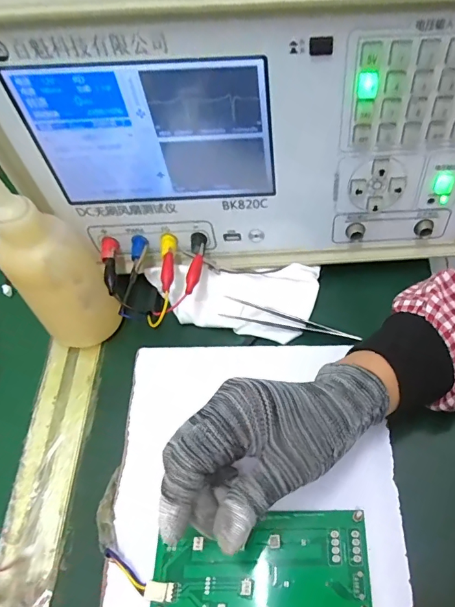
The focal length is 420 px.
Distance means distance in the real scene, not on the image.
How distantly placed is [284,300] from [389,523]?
20.4 centimetres

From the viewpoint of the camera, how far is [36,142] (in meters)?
0.342

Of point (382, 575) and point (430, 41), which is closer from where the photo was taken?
point (382, 575)

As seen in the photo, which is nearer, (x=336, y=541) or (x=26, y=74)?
(x=336, y=541)

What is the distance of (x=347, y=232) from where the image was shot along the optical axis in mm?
371

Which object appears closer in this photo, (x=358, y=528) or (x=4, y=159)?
(x=358, y=528)

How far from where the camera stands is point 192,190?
0.358 meters

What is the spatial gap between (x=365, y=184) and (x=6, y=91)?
0.239m

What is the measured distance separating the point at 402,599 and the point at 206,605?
0.399 ft

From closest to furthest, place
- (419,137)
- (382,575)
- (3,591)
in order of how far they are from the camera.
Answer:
(382,575) → (3,591) → (419,137)

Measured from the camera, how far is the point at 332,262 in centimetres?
38.9

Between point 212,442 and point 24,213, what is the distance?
205 mm

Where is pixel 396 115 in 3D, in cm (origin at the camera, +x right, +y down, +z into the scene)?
(11.5, -11.7, 29.7)

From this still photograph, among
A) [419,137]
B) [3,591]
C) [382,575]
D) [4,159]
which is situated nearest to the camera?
[382,575]

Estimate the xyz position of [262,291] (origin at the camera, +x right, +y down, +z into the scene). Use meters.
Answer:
(0.035, -0.005, 0.380)

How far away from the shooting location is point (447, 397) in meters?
0.270

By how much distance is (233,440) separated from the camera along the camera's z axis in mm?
208

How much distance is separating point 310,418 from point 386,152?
208 mm

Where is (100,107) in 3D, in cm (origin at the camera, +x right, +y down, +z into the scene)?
(-7.3, -11.5, 32.2)

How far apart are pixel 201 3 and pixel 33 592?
0.359m

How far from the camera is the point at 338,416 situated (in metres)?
0.226

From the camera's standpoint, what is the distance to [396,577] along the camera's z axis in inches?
8.57

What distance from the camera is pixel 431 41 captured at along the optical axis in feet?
0.890
